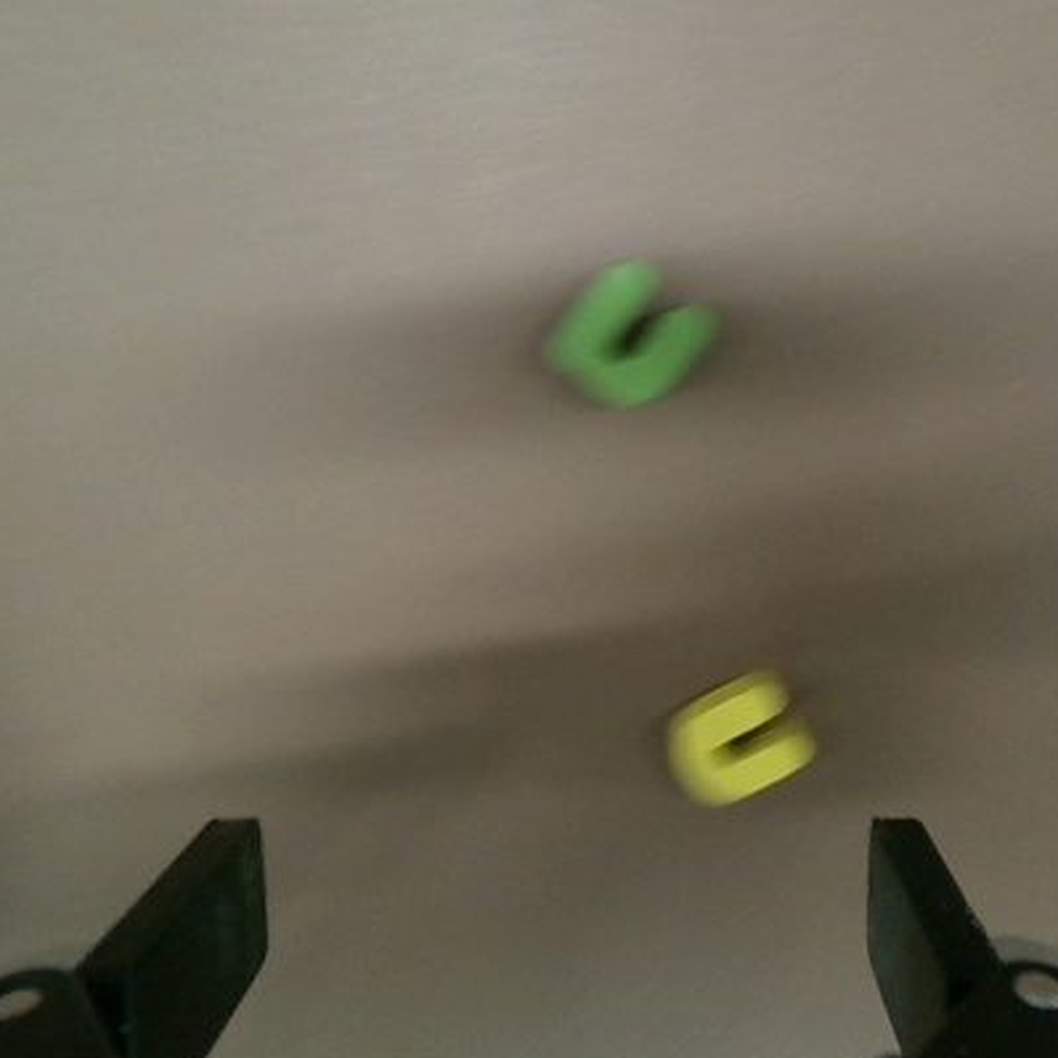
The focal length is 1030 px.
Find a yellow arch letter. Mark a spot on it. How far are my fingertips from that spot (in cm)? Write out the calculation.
Where the fingertips would meet: pixel (569, 840), depth ≈ 16.4 cm
Yellow arch letter: pixel (735, 741), depth ≈ 22.8 cm
Forward = object depth - fingertip depth = 22.8 - 16.4 = 6.4 cm
Right of the fingertips ≈ 3.3 cm
Down from the fingertips ≈ 0.2 cm
Straight-line distance = √(forward² + right² + down²) = √(6.4² + 3.3² + 0.2²) = 7.2 cm
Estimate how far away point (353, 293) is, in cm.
20.4
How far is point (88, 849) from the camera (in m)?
0.230
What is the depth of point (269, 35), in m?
0.192
